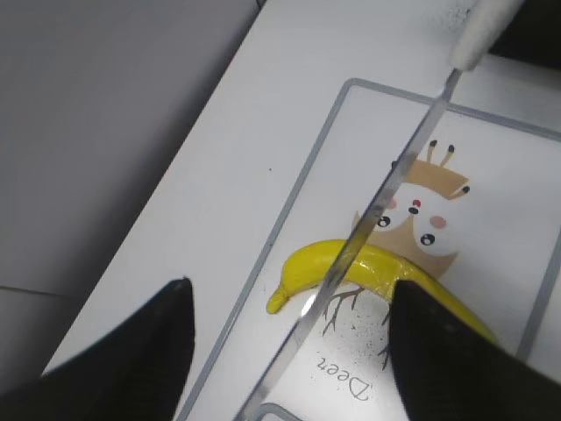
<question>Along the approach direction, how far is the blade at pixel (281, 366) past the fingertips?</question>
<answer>18.8 centimeters.</answer>
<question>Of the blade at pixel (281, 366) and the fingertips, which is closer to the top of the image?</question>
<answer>The fingertips.</answer>
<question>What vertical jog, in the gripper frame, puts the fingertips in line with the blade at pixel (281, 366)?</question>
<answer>Down: 18.5 centimeters.</answer>
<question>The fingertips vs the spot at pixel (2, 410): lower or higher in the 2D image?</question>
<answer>Higher.</answer>
